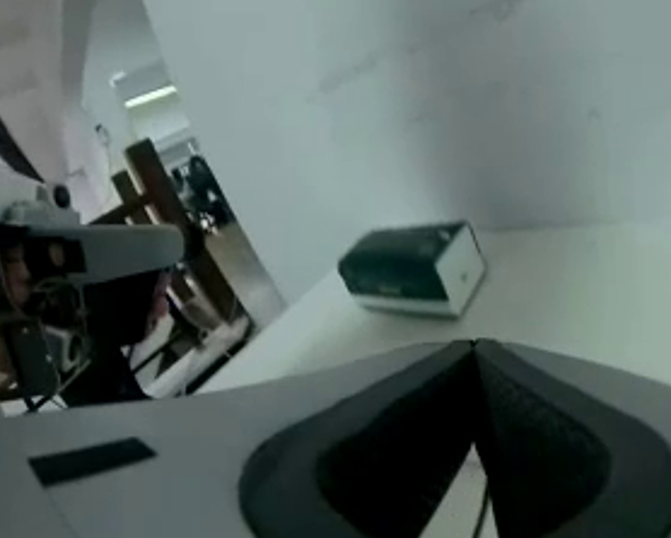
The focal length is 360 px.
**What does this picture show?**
A wrist or hand-held camera view of dark gripper fingers in front of a small dark green and white block-shaped object on a pale surface, with a cluttered room in the background at left.

**Determine whether the green box at [406, 266] or point [259, 155] is closer to the camera.**
the green box at [406, 266]

**What depth does the camera see point [486, 88] at?**
36.5 cm

**How distant is point [259, 155] from the green box at [406, 266]?**
59.0 cm

**Note to self: check how much farther point [314, 334] is from the camera than point [450, 117].**
10.2 cm

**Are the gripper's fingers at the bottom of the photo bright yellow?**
No, they're black and dark grey.

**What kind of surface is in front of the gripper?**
A plain, whitish flat surface.

